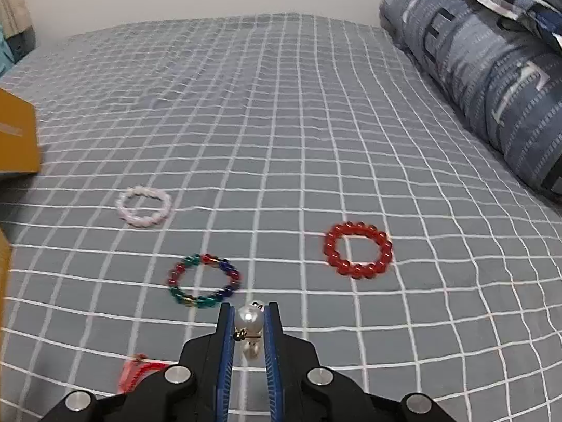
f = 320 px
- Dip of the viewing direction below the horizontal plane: 42 degrees
